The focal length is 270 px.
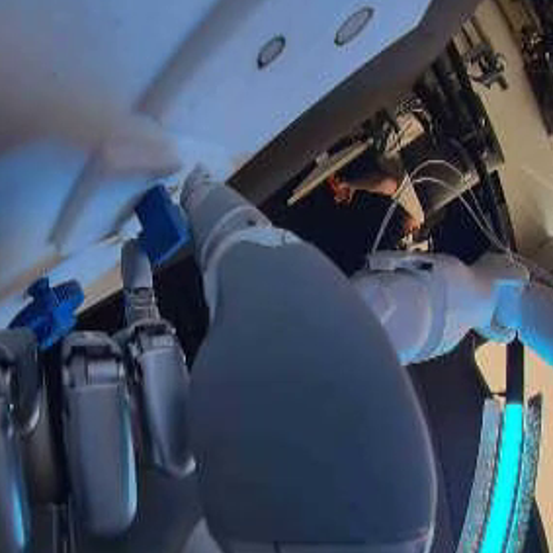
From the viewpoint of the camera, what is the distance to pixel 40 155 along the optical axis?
1.94 inches

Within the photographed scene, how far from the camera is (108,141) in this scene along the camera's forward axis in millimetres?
70

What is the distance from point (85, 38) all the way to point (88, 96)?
16 millimetres

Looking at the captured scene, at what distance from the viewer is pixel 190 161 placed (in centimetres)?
12.3

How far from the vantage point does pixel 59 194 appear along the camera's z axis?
2.70 inches

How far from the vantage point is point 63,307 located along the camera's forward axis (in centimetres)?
12.7

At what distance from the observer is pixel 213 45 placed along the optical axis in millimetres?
65

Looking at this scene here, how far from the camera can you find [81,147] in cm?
6.2

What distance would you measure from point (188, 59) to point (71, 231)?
0.225ft

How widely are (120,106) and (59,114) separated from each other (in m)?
0.020

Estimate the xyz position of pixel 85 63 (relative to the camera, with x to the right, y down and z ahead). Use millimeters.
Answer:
(-39, -41, 42)

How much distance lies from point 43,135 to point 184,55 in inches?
1.70

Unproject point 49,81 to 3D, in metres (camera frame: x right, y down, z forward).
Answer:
(-0.045, -0.036, 0.037)

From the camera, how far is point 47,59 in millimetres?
33

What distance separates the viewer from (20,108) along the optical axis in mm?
35

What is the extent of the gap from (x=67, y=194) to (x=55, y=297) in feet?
0.215

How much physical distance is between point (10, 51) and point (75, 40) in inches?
0.54

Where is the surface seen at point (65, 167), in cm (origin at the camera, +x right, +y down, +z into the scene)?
(-6.3, -3.0, 6.2)
